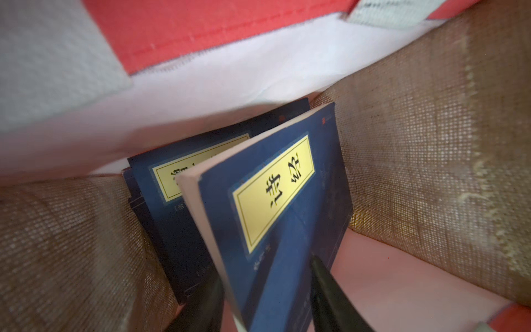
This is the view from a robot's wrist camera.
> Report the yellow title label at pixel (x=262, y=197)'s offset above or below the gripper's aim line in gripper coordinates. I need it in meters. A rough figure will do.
0.03 m up
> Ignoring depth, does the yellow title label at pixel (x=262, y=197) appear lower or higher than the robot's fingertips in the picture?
higher
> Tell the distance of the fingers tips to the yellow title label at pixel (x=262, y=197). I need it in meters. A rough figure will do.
0.03 m
